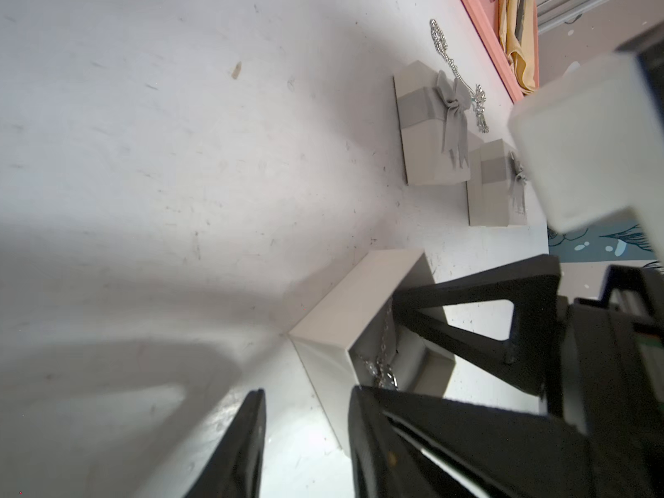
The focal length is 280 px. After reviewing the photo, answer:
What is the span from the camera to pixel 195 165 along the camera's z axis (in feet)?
0.31

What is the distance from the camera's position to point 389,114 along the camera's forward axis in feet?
0.63

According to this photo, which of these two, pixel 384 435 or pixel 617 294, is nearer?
pixel 384 435

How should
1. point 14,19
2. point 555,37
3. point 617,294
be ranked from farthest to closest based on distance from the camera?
point 555,37 → point 617,294 → point 14,19

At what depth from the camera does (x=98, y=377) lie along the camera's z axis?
75 millimetres

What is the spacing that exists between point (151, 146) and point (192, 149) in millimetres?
13

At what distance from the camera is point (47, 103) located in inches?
2.61

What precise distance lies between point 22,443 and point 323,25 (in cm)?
19.2

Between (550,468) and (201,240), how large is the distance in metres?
0.11

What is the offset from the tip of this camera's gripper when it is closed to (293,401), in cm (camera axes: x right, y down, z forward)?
(-0.9, 1.5, 2.9)

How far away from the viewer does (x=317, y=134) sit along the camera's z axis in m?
0.14

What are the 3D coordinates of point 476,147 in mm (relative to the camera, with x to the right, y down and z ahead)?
(155, -104, 318)

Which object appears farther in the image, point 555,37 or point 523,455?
point 555,37

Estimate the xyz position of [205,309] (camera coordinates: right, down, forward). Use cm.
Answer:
(-4.6, 2.0, 9.7)

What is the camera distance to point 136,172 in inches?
3.18

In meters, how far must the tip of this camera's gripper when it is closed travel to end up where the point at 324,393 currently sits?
0.04

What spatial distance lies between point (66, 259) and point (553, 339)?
7.30 inches

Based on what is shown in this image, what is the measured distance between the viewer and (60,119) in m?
0.07

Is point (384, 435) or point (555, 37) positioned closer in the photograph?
point (384, 435)

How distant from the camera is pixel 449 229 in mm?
258

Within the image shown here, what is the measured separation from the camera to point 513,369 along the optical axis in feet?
0.49

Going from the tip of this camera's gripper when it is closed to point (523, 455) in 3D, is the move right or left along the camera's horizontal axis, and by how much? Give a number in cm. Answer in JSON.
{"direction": "right", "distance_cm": 5.6}

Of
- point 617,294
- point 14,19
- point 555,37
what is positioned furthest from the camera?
point 555,37

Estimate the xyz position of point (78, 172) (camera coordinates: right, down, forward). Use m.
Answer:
(-0.070, -0.020, 0.071)

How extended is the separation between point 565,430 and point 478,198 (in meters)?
0.24

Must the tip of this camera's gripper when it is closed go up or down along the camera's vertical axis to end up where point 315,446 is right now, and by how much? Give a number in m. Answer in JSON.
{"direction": "down", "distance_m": 0.039}

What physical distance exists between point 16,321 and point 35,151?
40 millimetres
